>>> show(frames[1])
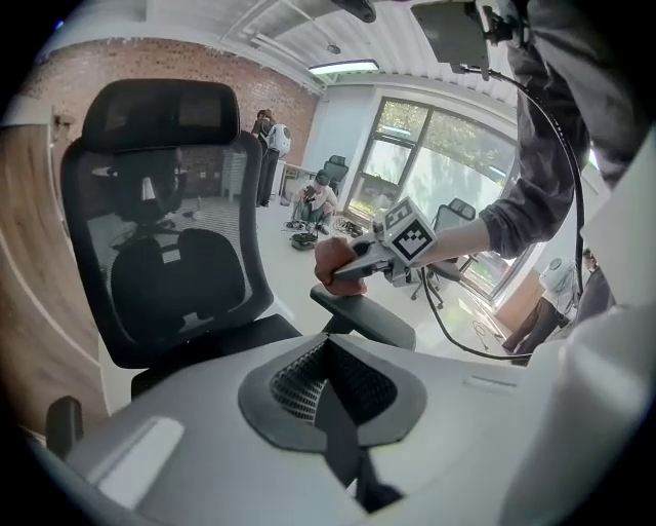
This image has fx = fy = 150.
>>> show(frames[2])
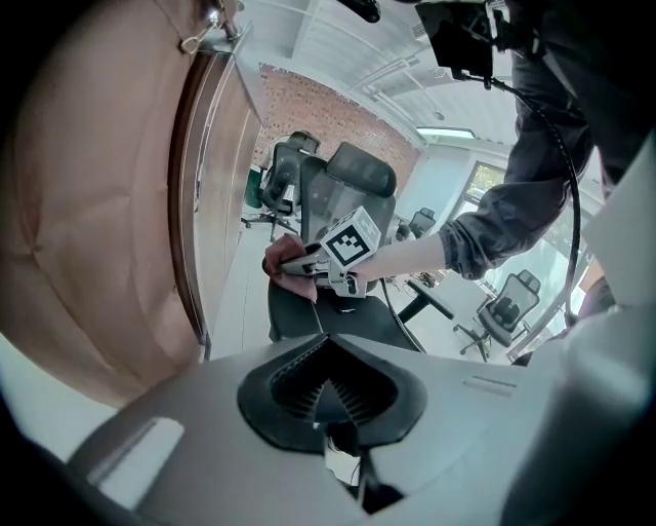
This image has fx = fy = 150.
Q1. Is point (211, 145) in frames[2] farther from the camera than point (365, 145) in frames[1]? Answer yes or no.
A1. No.

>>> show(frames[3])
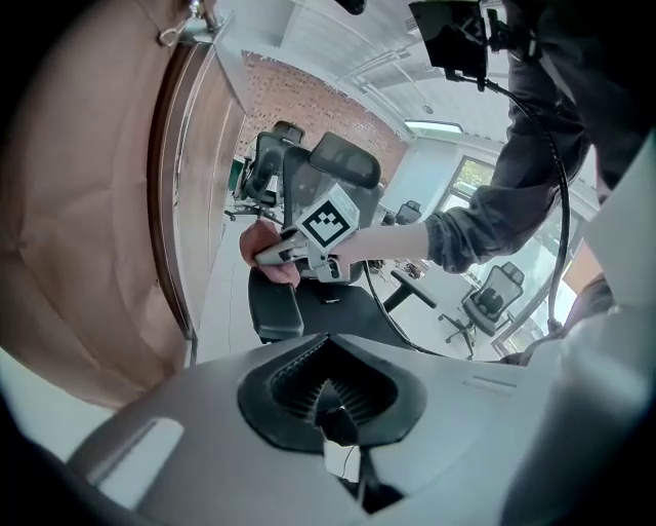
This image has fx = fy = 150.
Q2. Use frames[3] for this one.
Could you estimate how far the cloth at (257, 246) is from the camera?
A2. 0.9 ft.

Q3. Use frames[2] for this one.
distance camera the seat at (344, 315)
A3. 1.9 ft.

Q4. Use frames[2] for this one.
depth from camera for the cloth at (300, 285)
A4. 1.1 ft.

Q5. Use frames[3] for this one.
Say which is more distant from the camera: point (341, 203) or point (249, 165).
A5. Point (249, 165).

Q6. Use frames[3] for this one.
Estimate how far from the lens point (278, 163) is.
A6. 4.2 ft.

